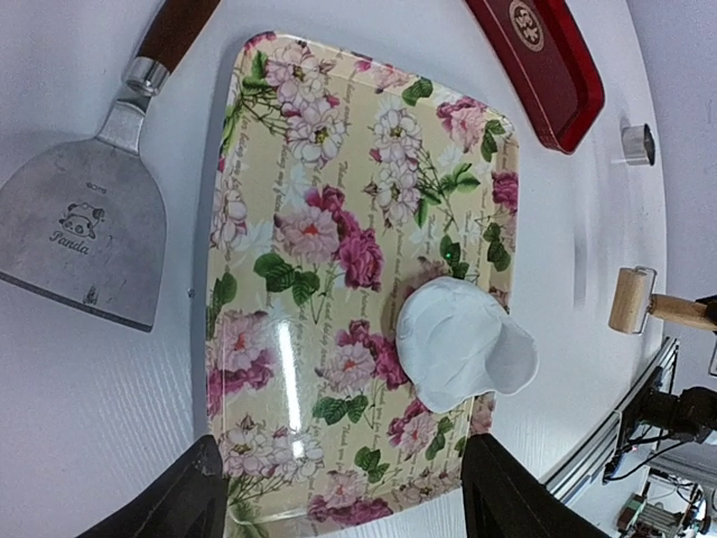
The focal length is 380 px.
Is the metal scraper at (90, 235) located more distant from the camera compared to the dough at (459, 342)?
Answer: No
The spot at (201, 493) — depth?
Answer: 7 cm
What's the depth of the spot at (459, 43) in this frame?
Answer: 25 cm
what's the gap in depth from the spot at (407, 233) to the spot at (506, 260)
Answer: 4 cm
Give the depth of the spot at (634, 379) relative to the camera.
Answer: 50 cm
Is the spot at (160, 339) nearer the camera than the spot at (594, 512), or is it the reverse?
Answer: The spot at (160, 339)
The spot at (201, 493) and the dough at (459, 342): distance?
Answer: 20 cm
